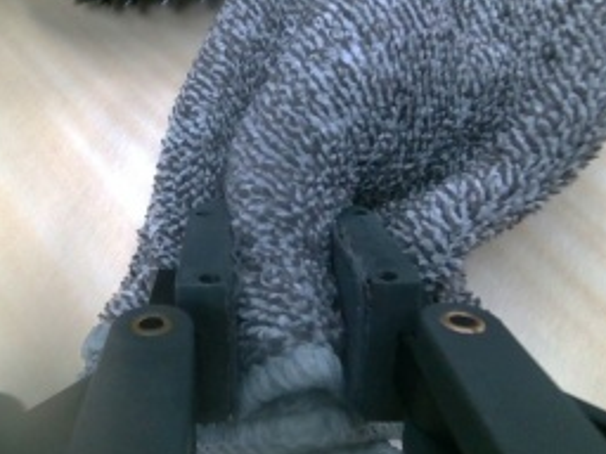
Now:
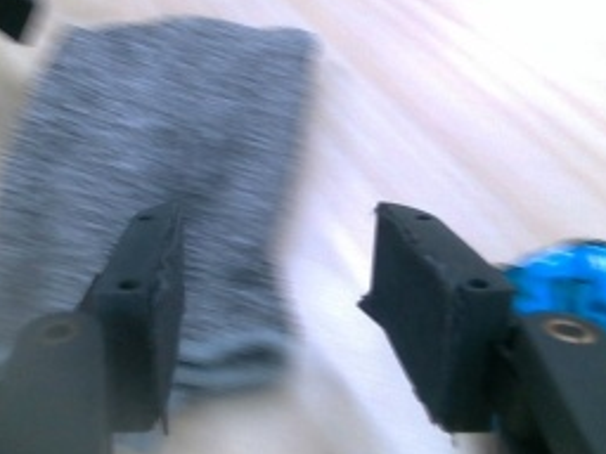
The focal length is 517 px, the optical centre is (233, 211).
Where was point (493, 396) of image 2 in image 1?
on the gripper
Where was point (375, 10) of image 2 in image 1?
out of view
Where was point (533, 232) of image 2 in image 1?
out of view
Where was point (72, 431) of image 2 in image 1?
on the gripper
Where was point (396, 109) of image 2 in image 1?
out of view
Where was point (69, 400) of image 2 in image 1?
on the gripper
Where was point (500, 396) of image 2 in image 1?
on the gripper
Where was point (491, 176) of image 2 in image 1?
out of view
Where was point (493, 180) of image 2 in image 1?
out of view
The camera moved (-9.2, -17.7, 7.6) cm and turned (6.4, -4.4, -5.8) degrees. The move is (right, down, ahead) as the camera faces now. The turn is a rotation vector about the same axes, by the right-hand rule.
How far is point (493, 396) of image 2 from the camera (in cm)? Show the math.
Same point in image 1: it moves with the camera, so can't triangulate
Depth ≈ 7.3 cm
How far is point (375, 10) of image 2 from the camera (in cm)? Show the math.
Same point in image 1: out of view, so can't triangulate
Depth ≈ 22.5 cm
